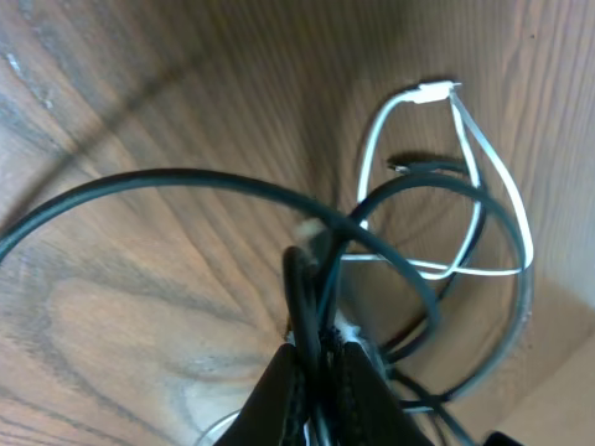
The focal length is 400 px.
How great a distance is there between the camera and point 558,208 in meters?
0.345

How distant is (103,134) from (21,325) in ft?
0.252

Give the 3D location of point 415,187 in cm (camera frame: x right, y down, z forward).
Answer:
(6.6, -2.0, 22.0)

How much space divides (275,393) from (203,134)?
3.81 inches

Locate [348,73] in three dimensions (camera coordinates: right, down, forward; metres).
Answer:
(0.020, -0.058, 0.156)

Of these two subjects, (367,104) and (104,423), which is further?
(104,423)

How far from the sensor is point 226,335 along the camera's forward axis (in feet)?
0.673

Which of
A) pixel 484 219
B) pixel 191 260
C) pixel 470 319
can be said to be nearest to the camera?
pixel 191 260

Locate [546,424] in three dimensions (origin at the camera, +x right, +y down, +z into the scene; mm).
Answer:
(515, 418, 798)

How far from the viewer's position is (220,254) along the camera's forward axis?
17.4cm

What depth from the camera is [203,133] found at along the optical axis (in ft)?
0.458

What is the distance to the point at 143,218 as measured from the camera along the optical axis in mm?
146

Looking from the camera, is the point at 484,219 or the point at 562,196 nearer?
the point at 484,219

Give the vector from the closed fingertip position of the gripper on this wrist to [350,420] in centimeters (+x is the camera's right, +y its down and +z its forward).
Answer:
(0.4, -0.3, -3.3)

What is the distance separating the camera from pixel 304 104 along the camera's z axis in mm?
154

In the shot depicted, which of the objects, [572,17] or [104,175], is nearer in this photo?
[104,175]

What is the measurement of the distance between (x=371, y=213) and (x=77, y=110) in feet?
0.465

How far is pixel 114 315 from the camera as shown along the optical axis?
164mm

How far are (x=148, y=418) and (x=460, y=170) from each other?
0.716 ft

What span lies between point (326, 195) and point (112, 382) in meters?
0.128

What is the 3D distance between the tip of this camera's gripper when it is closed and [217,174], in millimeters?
83

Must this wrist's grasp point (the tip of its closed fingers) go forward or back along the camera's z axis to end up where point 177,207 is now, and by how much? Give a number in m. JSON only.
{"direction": "forward", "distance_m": 0.056}

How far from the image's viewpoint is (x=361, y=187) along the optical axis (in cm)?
19.6

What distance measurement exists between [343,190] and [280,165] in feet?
0.131

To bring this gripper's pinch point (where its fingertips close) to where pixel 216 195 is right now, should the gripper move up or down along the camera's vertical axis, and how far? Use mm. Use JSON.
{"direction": "up", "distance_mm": 45}

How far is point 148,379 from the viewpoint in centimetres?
19.4

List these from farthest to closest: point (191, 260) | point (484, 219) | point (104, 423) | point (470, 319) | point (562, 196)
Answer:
point (470, 319) → point (562, 196) → point (484, 219) → point (104, 423) → point (191, 260)
